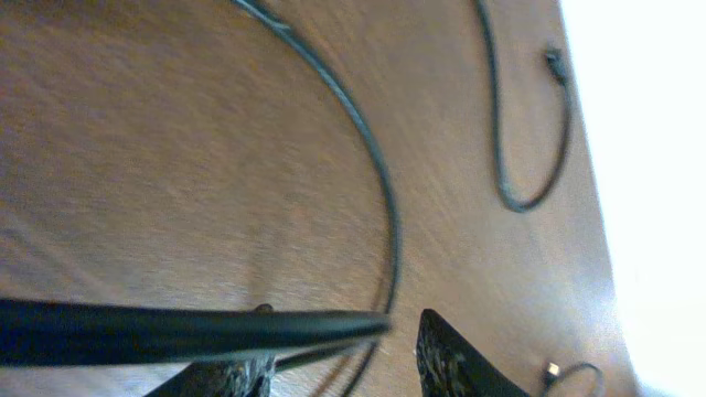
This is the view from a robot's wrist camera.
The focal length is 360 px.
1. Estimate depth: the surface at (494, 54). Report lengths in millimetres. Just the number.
269
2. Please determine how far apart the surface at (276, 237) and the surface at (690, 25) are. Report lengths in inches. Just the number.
14.3
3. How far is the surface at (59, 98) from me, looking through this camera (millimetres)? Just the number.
117
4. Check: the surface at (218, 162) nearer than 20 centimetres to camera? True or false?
true
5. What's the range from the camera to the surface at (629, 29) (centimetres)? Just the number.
31.3
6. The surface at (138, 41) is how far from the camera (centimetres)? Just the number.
12.8
